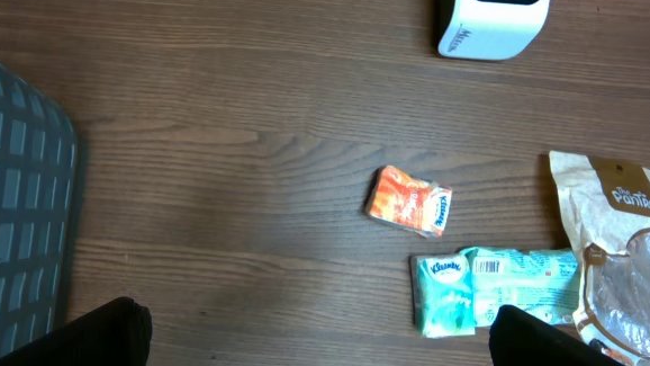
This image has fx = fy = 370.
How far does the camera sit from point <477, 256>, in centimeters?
around 36.0 centimeters
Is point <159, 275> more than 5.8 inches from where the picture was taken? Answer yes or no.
yes
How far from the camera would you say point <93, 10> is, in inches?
around 14.8 inches
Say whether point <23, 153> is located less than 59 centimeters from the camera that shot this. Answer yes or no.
yes
